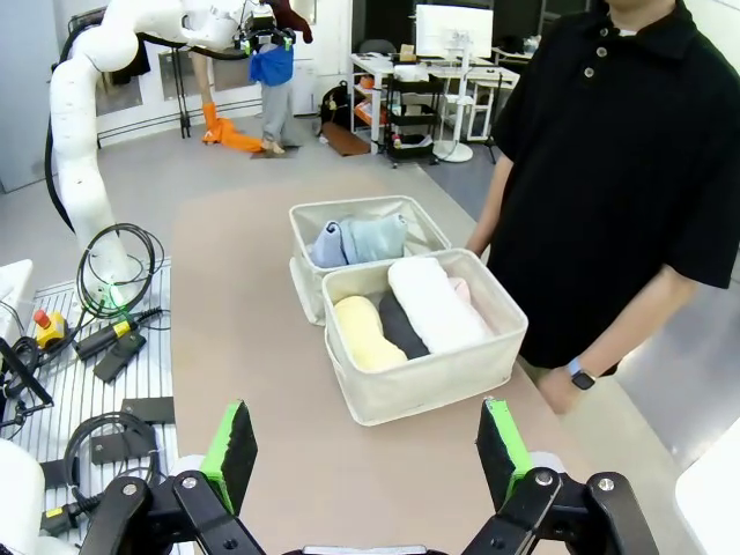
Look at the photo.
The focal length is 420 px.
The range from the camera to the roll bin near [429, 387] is 60 centimetres.
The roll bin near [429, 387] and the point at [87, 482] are 69 centimetres apart.
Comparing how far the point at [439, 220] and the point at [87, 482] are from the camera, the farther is the point at [439, 220].
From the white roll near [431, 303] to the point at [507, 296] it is 12 centimetres.
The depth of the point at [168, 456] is 70 centimetres.
